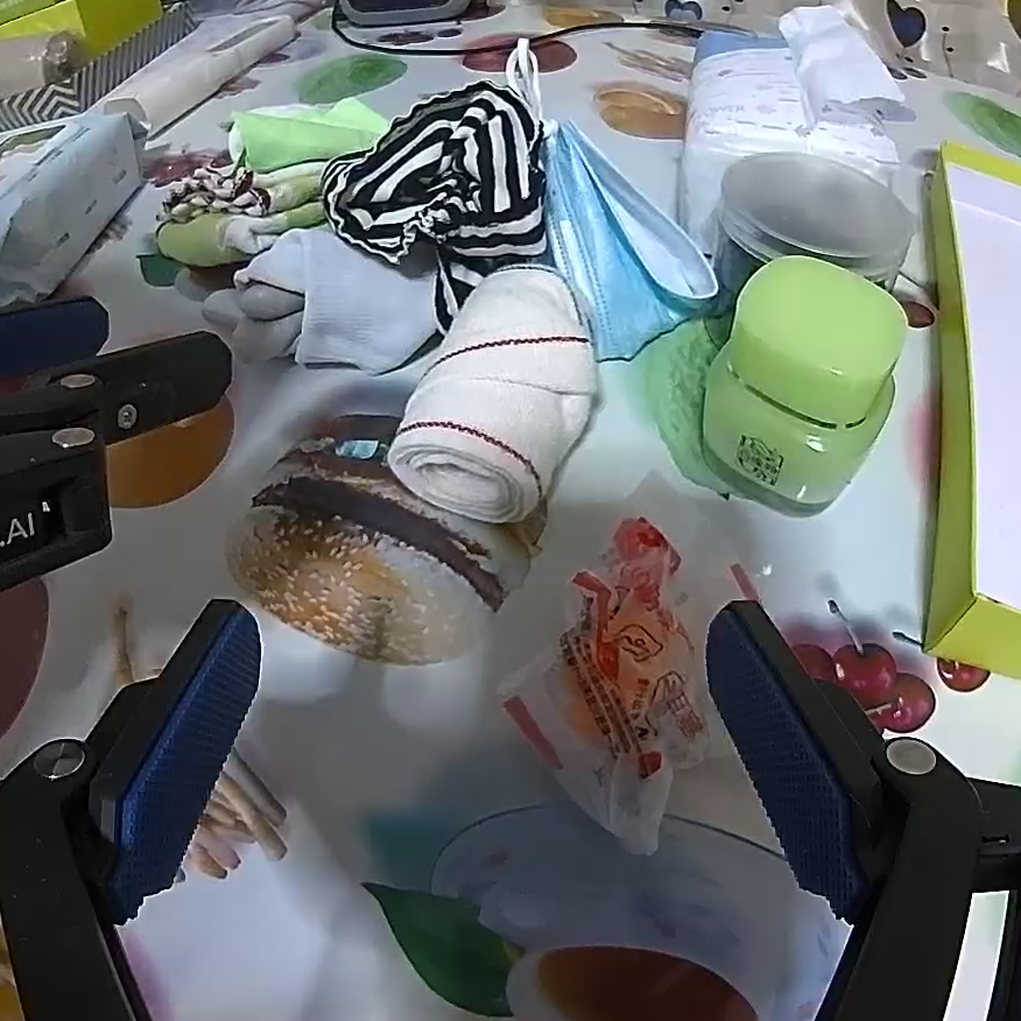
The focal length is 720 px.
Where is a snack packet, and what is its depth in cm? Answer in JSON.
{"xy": [622, 670], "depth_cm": 15.5}
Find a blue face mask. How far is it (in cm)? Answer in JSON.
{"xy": [622, 232], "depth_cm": 24.1}
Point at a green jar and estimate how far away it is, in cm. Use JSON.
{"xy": [809, 377], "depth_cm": 16.8}
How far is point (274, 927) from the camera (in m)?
0.138
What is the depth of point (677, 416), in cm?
23.5
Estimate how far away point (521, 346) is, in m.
0.199
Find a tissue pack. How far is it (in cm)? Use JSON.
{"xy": [783, 105], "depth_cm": 24.4}
